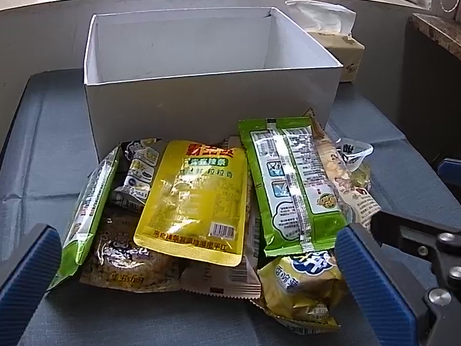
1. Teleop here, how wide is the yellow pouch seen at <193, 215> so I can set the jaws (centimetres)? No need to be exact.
Roughly 9 centimetres
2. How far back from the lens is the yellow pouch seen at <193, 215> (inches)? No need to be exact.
Roughly 11 inches
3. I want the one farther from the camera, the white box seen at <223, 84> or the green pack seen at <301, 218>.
The white box
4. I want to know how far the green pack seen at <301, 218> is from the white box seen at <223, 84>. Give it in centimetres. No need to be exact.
Roughly 15 centimetres
